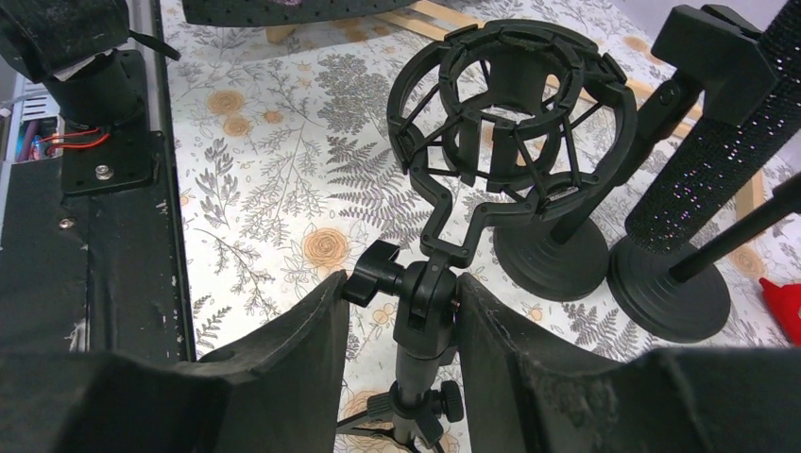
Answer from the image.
Query: Tell the distance of the fingers tips to the black microphone at (724, 151). Measure in mm.
Result: 184mm
